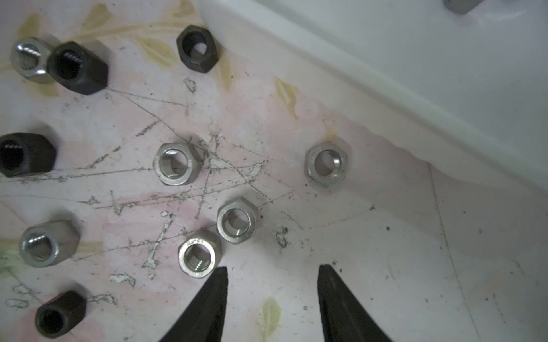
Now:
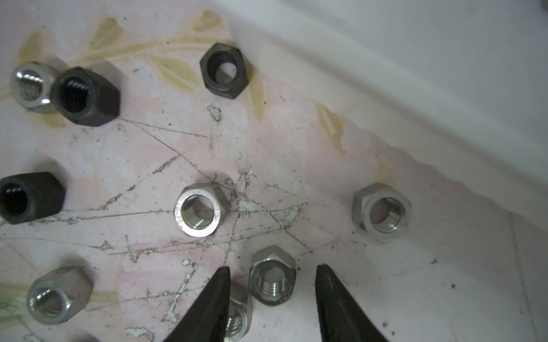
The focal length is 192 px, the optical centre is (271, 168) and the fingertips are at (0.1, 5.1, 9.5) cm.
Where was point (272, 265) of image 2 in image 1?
[237, 211]
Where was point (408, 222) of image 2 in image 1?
[345, 170]
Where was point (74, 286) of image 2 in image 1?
[63, 234]
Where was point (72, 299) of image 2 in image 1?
[60, 245]
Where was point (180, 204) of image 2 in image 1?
[159, 157]
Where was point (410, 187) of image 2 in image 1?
[351, 147]
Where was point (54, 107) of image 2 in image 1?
[49, 75]
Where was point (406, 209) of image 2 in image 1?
[343, 160]
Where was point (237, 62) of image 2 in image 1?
[207, 41]
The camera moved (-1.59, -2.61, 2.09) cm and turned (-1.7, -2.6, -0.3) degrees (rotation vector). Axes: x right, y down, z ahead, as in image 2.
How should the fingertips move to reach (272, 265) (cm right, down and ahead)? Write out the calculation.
Match in image 1: (237, 211)
Lens distortion: small
With the camera's turn undone = (237, 211) rotated by (1.7, 2.6, 0.3) degrees = (246, 205)
Shift in y = 205 - 265 = -60 px
Pixels from centre = 205 - 168 = 37 px
Depth = (focal length * move down - pixels from centre * move ahead) / shift = (192 * (-2.61) - 37 * 2.09) / (-60) = (-501.12 - 77.33) / (-60) = -578.45 / (-60) = 9.6 cm
Right of the camera ≈ 0.1 cm
Down from the camera ≈ 4.6 cm
From the fingertips = (right, down, depth) - fingertips = (0.1, 4.6, 9.6) - (0.1, 5.1, 9.5) = (0.0, -0.5, 0.1) cm
Between the fingers? yes
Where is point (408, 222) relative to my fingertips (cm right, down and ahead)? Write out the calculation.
Match in image 1: (345, 170)
Lens distortion: small
With the camera's turn undone = (345, 170) rotated by (1.7, 2.6, 0.3) degrees = (355, 165)
Shift in y = 165 - 222 = -57 px
Pixels from centre = 165 - 168 = -3 px
Depth = (focal length * move down - pixels from centre * move ahead) / shift = (192 * (-2.61) - (-3) * 2.09) / (-57) = (-501.12 - (-6.27)) / (-57) = -494.85 / (-57) = 8.7 cm
Right of the camera = (x - centre x) * depth / focal length = (408 - 271) * 8.7 / 192 = 6.2 cm
Down from the camera = (y - centre y) * depth / focal length = (222 - 168) * 8.7 / 192 = 2.4 cm
From the fingertips = (right, down, depth) - fingertips = (6.2, 2.4, 8.7) - (0.1, 5.1, 9.5) = (6.1, -2.7, -0.8) cm
Between the fingers? no
